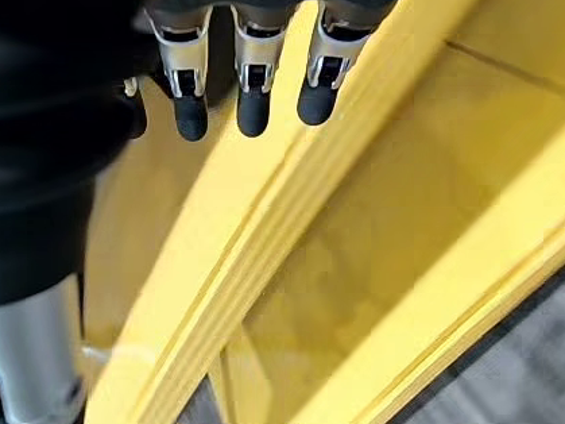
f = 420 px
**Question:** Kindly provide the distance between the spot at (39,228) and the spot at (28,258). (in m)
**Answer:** Approx. 0.006 m

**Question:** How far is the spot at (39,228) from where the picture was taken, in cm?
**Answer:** Approx. 6.2 cm

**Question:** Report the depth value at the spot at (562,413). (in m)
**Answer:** Approx. 0.649 m

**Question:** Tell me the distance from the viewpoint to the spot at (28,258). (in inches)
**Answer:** Approx. 2.5 in

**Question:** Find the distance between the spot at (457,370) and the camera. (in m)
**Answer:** Approx. 0.757 m

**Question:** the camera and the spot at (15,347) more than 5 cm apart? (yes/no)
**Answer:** Yes

